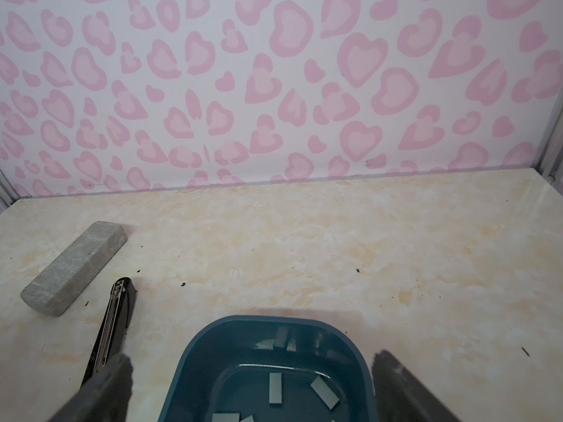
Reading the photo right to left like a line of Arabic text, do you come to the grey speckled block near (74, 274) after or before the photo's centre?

After

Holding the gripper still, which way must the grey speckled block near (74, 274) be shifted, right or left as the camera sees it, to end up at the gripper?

Right

